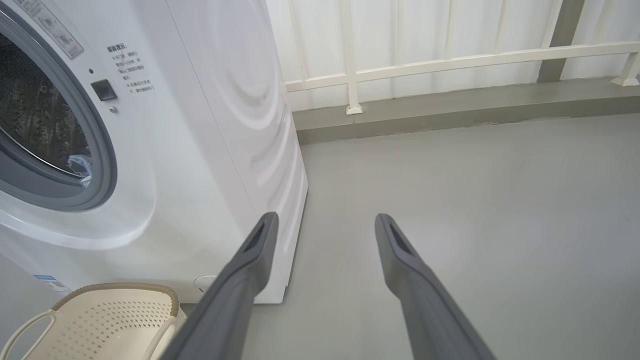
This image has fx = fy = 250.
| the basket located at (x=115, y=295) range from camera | 14.5 in |
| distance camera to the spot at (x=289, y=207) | 18.2 in |
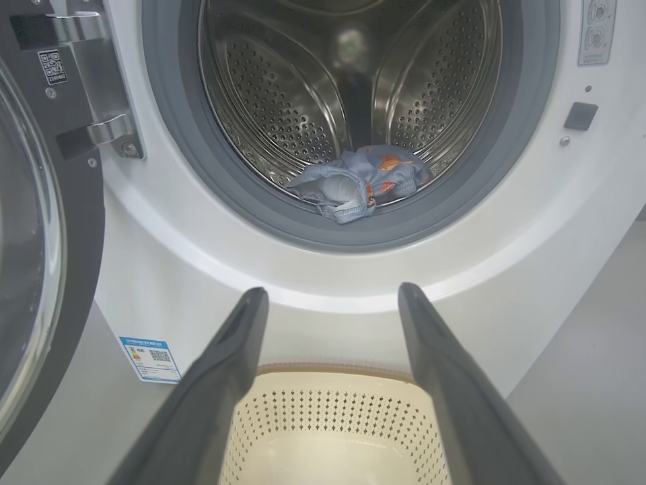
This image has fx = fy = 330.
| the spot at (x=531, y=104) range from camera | 9.9 in |
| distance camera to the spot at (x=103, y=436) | 18.5 in |
